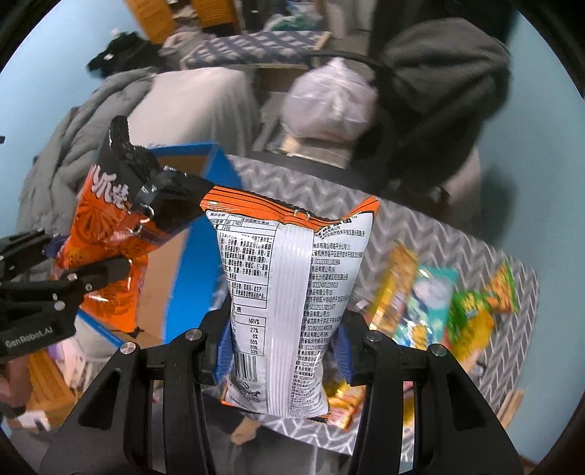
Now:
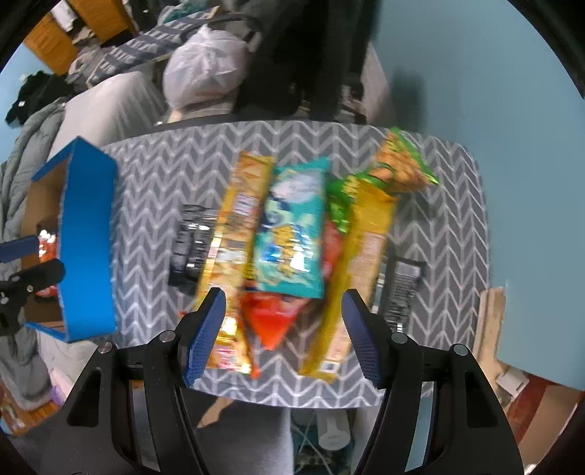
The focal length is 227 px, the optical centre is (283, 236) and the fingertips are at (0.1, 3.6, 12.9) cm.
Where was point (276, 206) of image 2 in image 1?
[416, 305]
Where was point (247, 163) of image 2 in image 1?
[405, 259]
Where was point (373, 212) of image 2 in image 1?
[483, 333]
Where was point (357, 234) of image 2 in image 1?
[470, 348]
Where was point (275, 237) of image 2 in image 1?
[412, 332]
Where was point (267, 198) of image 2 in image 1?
[409, 295]
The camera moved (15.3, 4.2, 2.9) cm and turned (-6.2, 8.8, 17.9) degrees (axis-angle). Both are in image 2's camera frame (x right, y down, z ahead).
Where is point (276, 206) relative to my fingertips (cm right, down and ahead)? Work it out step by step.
Match in image 1: (416, 305)
Lens distortion: too large to triangulate
Depth by eye: about 24.4 cm
Right of the camera = (x - centre x) * depth / focal length = (276 - 283) * 24.4 / 227 = -0.8 cm
Down from the camera = (y - centre y) * depth / focal length = (206 - 236) * 24.4 / 227 = -3.2 cm
Offset = (right, down, depth) - fingertips = (-0.8, -3.2, 24.4) - (0.1, 3.6, 12.9) = (-0.9, -6.8, 11.5) cm
Between the fingers? no
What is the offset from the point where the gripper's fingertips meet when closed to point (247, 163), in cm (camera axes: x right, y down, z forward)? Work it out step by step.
Match in image 1: (405, 259)
Lens distortion: too large to triangulate
Depth by eye: about 24.6 cm
Right of the camera: about -4.1 cm
Down from the camera: about -8.3 cm
Offset = (right, down, depth) - fingertips = (-4.1, -8.3, 24.6) - (0.1, 3.6, 12.9) = (-4.2, -11.9, 11.7) cm
Between the fingers? no
